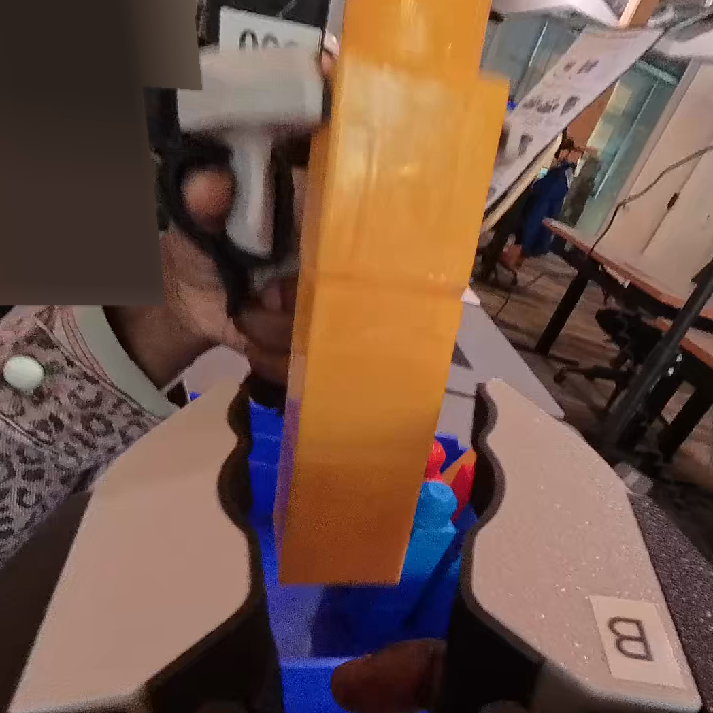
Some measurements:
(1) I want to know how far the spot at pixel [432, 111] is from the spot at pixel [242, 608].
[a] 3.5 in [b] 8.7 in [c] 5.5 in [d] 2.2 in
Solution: a
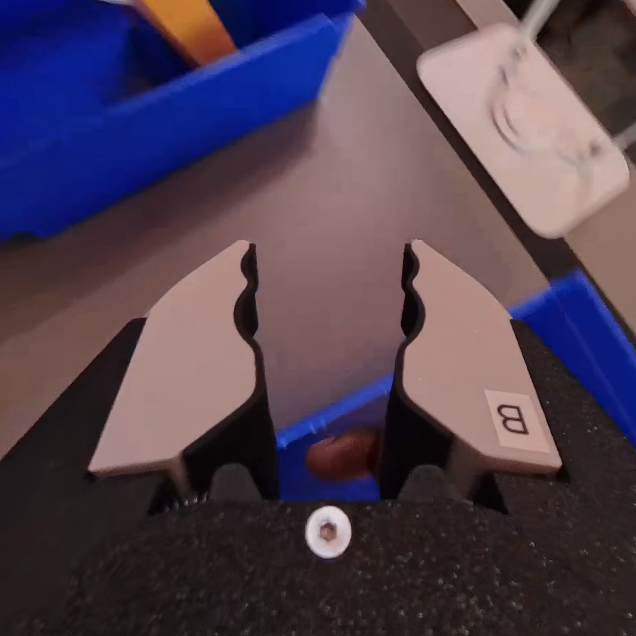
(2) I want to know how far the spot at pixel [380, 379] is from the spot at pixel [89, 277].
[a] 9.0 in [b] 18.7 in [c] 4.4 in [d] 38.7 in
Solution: a
